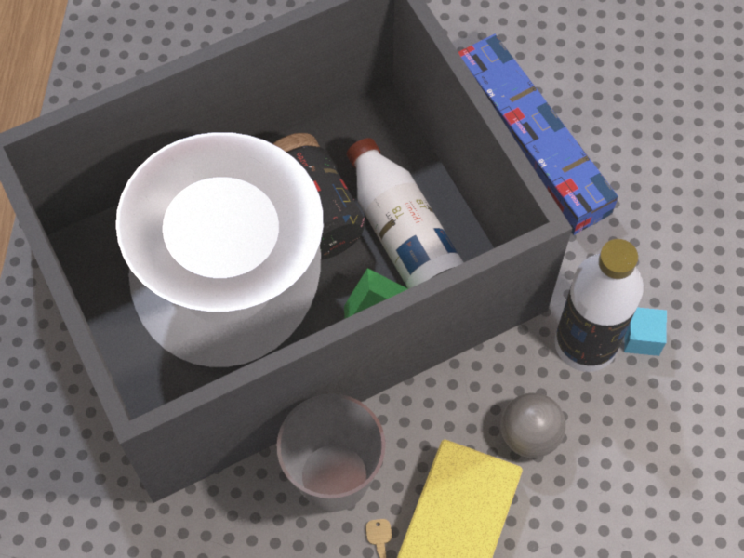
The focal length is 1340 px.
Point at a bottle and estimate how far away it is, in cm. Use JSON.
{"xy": [600, 307], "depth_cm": 110.0}
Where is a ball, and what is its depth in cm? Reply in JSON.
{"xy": [533, 425], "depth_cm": 114.2}
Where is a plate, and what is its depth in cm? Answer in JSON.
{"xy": [219, 221], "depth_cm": 115.3}
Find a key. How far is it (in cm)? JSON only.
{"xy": [378, 535], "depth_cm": 115.4}
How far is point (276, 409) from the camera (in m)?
1.119
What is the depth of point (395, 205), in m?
1.227
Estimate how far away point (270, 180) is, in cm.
116.9
